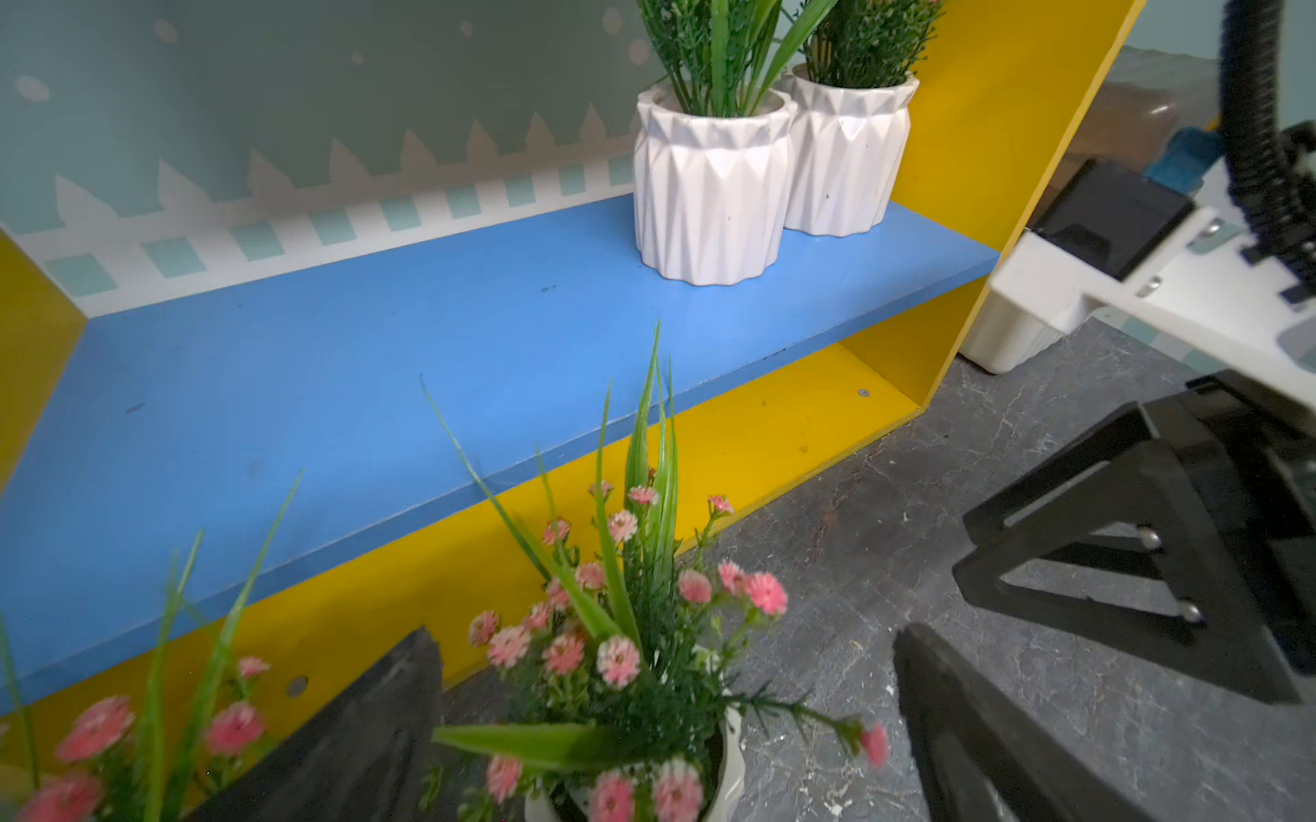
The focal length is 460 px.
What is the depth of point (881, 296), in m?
0.26
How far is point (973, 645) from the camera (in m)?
0.27
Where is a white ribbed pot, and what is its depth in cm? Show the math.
Position in the image: (710, 164)
Edges: (634, 181), (788, 190)
Span in the image = sqrt((788 - 634)**2 + (190 - 181)**2) = 154 px
Physical span ~ 8.3 cm
Distance from the camera = focal length * physical span / span in the image = 460 * 8.3 / 154 = 24.8 cm
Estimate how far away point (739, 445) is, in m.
0.35
